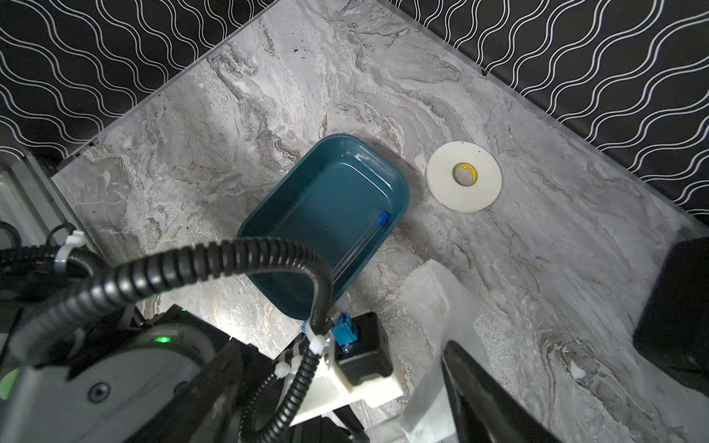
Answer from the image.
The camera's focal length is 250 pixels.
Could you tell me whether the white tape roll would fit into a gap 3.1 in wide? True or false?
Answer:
False
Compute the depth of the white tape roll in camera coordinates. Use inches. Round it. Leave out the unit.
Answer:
17
